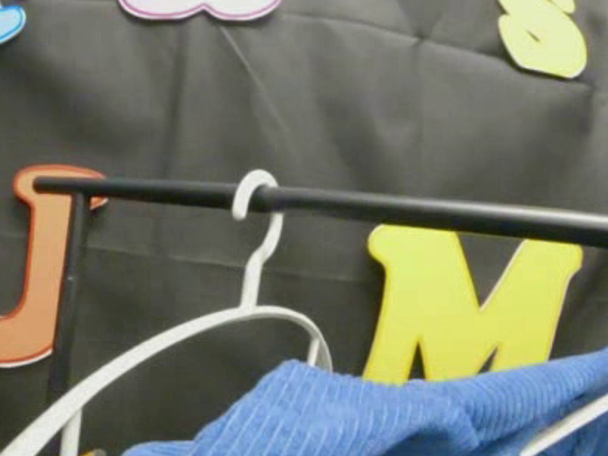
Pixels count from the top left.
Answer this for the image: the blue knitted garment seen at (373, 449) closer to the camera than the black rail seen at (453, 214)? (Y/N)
Y
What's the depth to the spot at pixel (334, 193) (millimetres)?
approximately 268 millimetres
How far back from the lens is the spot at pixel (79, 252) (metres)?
approximately 0.356 metres
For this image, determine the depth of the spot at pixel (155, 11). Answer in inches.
approximately 22.6 inches
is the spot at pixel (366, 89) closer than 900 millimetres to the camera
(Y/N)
Y
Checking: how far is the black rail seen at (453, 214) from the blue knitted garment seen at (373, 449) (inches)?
approximately 6.0 inches
